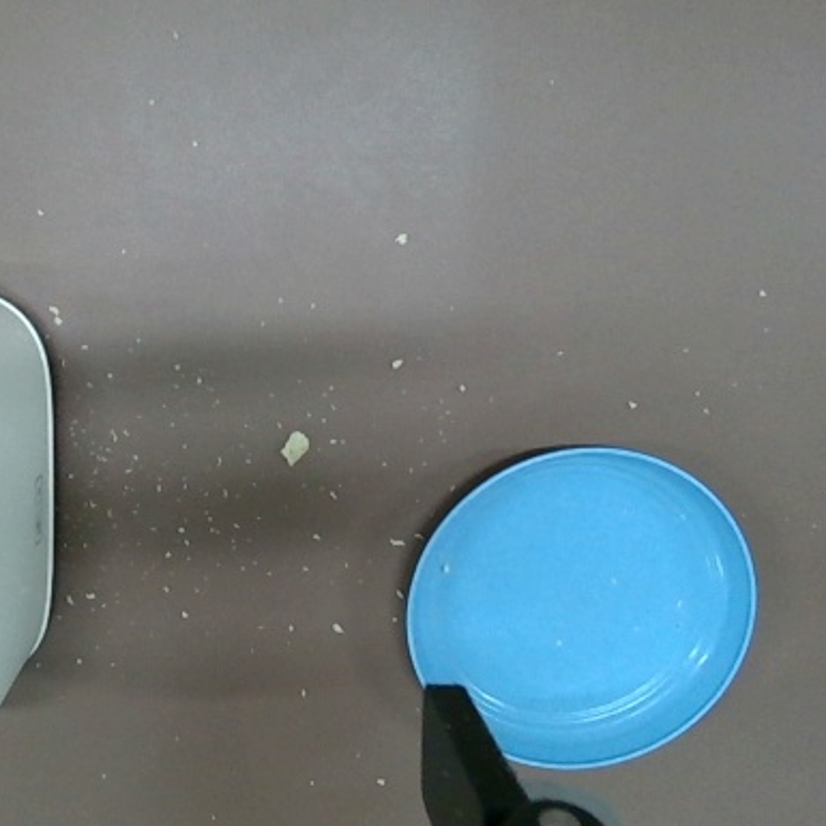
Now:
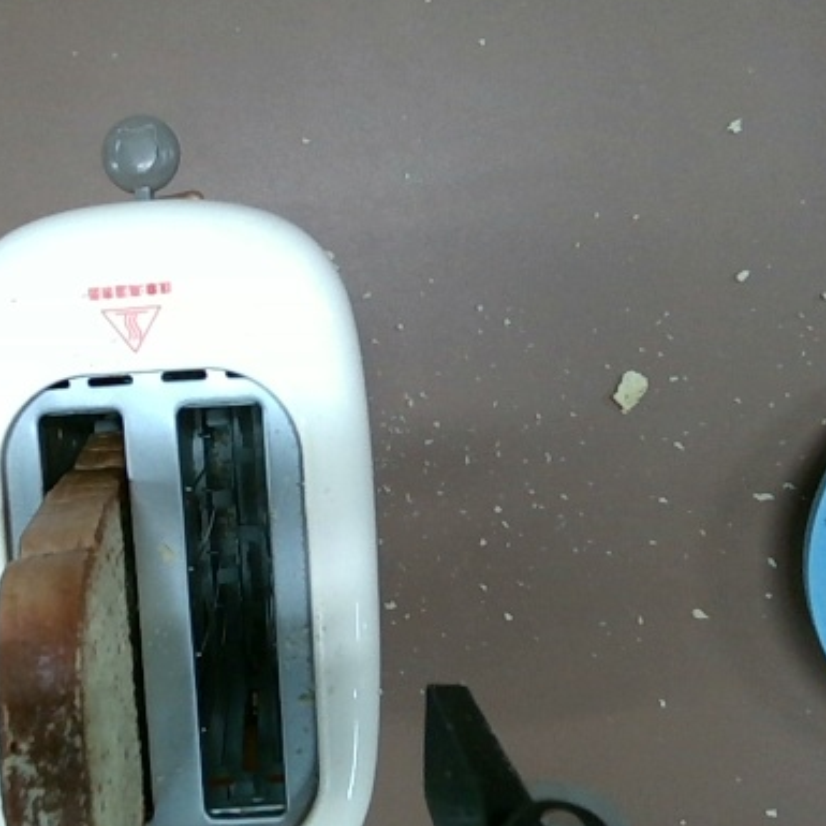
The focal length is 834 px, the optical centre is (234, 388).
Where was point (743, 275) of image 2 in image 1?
[397, 363]
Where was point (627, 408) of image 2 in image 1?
[292, 461]
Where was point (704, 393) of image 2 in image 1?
[357, 455]
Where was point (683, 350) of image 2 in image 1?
[343, 419]
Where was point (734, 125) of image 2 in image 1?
[401, 238]
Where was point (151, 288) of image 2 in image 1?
out of view
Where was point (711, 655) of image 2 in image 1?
[344, 660]
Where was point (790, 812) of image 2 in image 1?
[397, 782]
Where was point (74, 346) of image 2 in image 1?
out of view
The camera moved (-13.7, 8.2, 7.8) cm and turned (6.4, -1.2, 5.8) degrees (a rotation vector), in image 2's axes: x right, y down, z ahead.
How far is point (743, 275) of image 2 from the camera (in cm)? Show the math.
Match in image 1: (397, 363)
Lens distortion: small
Corrected for the turn = (397, 363) rotated by (-6.4, 1.2, -5.8) degrees = (417, 439)
Disparity in x = 417 - 743 = -326 px
Pixels from centre = 417 - 234 = 183 px
Depth = (focal length * move right - pixels from centre * move ahead) / disparity = (834 * (-13.7) - 183 * 7.8) / (-326) = (-11425.8 - 1427.4) / (-326) = -12853.2 / (-326) = 39.4 cm
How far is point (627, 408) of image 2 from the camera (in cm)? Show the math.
Match in image 1: (292, 461)
Lens distortion: small
Corrected for the turn = (292, 461) rotated by (-6.4, 1.2, -5.8) degrees = (323, 549)
Disparity in x = 323 - 627 = -304 px
Pixels from centre = 323 - 234 = 89 px
Depth = (focal length * move right - pixels from centre * move ahead) / disparity = (834 * (-13.7) - 89 * 7.8) / (-304) = (-11425.8 - 694.2) / (-304) = -12120 / (-304) = 39.9 cm
